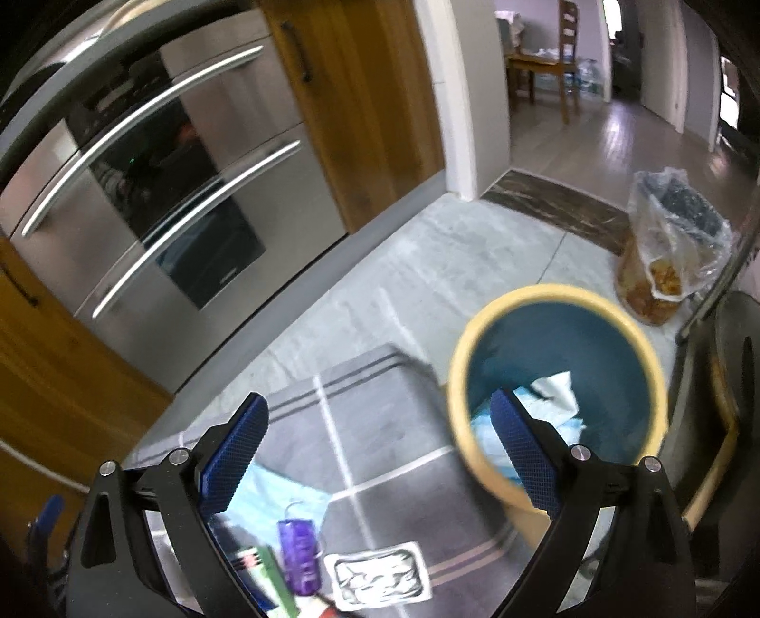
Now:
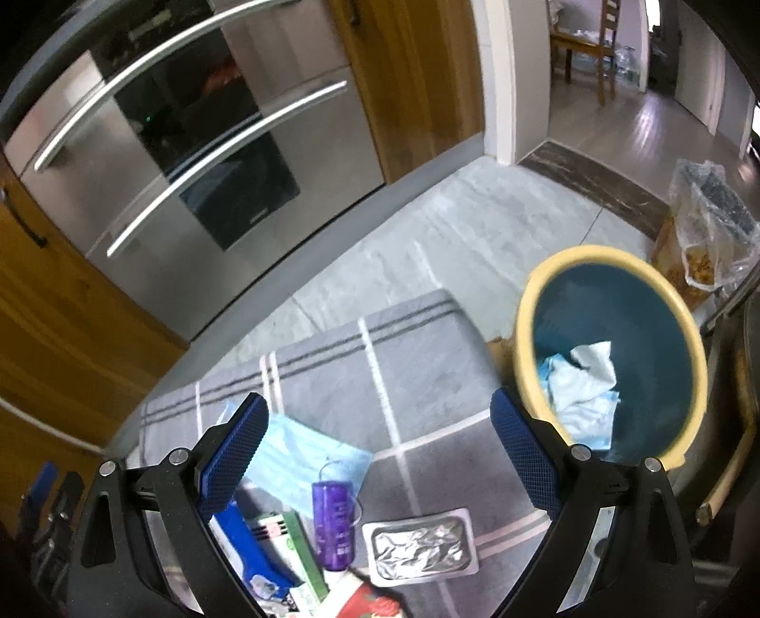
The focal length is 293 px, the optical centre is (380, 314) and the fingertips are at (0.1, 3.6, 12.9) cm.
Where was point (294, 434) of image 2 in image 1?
[263, 479]
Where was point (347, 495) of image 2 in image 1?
[309, 531]
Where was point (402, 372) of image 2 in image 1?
[352, 423]
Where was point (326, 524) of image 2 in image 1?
[292, 555]
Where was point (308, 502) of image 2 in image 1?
[277, 537]
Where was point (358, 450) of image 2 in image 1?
[318, 492]
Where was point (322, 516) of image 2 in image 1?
[288, 548]
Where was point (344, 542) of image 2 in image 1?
[308, 570]
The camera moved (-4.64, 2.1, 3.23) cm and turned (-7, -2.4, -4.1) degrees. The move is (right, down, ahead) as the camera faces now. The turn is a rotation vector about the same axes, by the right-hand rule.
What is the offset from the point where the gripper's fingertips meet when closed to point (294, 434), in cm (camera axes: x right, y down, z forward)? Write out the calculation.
In image 1: (263, 479)
Lens distortion: too large to triangulate
Estimated depth ~ 26.9 cm
Right of the camera ~ -8.6 cm
Down from the camera ~ 12.1 cm
From the fingertips = (right, down, depth) - fingertips = (-8.6, 12.1, 26.9) - (0.1, 3.6, 12.9) = (-8.7, 8.5, 14.0) cm
Is that point where the fingertips would close? no
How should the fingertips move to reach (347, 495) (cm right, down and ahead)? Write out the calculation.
In image 1: (309, 531)
Lens distortion: too large to triangulate
Estimated depth ~ 22.7 cm
Right of the camera ~ -3.0 cm
Down from the camera ~ 16.3 cm
From the fingertips = (right, down, depth) - fingertips = (-3.0, 16.3, 22.7) - (0.1, 3.6, 12.9) = (-3.1, 12.7, 9.8) cm
Is that point where the fingertips would close? no
